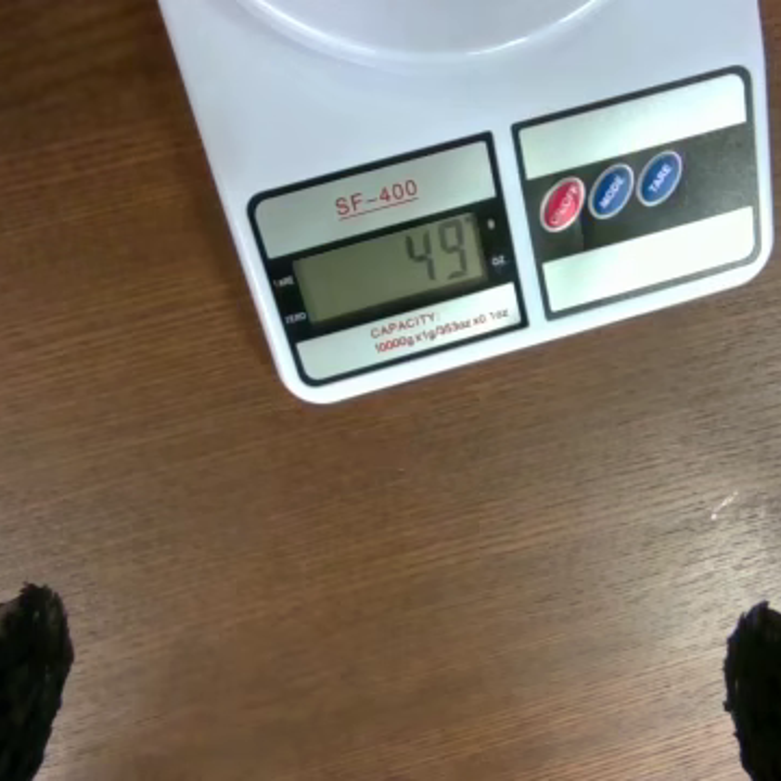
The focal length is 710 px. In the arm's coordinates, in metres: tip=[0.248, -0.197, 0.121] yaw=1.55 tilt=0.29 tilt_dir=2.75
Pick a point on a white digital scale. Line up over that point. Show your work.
White digital scale: pixel (489, 159)
Where the gripper would land: (363, 423)
Gap right in the picture ≈ 0.033 m
Gap up in the picture ≈ 0.079 m
Picture right, in the arm's axes = (cos(yaw), sin(yaw)) = (cos(1.55), sin(1.55)) = (0.021, 1.000)
Picture up, in the arm's axes = (-sin(yaw), cos(yaw)) = (-1.000, 0.021)
Move = gap right × picture right + gap up × picture up = 0.033 × (0.021, 1.000) + 0.079 × (-1.000, 0.021) = (-0.078, 0.035) m
Target = tip + move = (0.248, -0.197) + (-0.078, 0.035) = (0.170, -0.162) m
Distance to move = √((-0.078)² + 0.035²) = 0.085 m
Lined up before moving (within 0.02 m)? 0.085 ≥ 0.02, so no
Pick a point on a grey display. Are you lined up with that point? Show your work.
Grey display: pixel (413, 261)
Where the gripper would land: (363, 423)
Gap right in the picture ≈ 0.013 m
Gap up in the picture ≈ 0.051 m
Picture right, in the arm's axes = (cos(yaw), sin(yaw)) = (cos(1.55), sin(1.55)) = (0.021, 1.000)
Picture up, in the arm's axes = (-sin(yaw), cos(yaw)) = (-1.000, 0.021)
Move = gap right × picture right + gap up × picture up = 0.013 × (0.021, 1.000) + 0.051 × (-1.000, 0.021) = (-0.051, 0.014) m
Target = tip + move = (0.248, -0.197) + (-0.051, 0.014) = (0.197, -0.183) m
Distance to move = √((-0.051)² + 0.014²) = 0.053 m
Lined up (within 0.02 m)? 0.053 ≥ 0.02, so no
